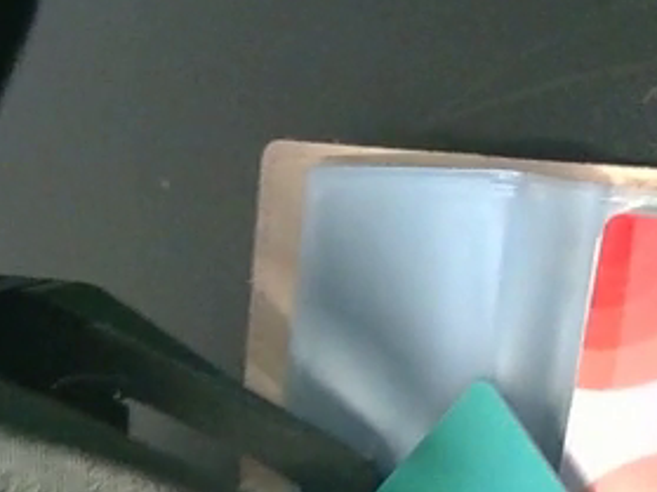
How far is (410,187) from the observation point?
16.8 centimetres

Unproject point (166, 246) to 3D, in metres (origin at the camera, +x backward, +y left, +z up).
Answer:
(-0.252, 0.041, -0.001)

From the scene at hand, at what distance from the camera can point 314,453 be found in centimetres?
17.2

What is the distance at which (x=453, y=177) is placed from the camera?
161 millimetres

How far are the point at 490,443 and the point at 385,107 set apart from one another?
7.7 cm

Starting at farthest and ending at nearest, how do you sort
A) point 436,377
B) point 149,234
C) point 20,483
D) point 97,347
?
point 149,234
point 97,347
point 436,377
point 20,483

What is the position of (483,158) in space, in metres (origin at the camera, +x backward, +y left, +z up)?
(-0.168, -0.028, 0.016)

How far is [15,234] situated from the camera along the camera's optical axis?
0.33 m

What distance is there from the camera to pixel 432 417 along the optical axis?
15.9 cm

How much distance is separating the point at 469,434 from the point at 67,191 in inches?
7.41

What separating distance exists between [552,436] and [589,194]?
0.04 m

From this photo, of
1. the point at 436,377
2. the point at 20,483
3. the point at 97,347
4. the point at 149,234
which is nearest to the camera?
the point at 20,483

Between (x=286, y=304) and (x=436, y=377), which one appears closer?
(x=436, y=377)

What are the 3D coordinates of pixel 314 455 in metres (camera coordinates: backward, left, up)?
(-0.172, 0.002, -0.039)

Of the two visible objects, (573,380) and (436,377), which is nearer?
(573,380)

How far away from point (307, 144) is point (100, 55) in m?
0.11

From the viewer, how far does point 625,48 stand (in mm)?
148

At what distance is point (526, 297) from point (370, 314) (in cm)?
3.7

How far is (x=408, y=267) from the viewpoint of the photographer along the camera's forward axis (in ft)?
0.55

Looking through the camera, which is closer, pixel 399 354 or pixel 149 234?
pixel 399 354

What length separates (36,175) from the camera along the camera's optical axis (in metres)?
0.32

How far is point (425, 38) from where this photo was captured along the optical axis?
18.5cm

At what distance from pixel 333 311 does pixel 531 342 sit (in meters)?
0.05
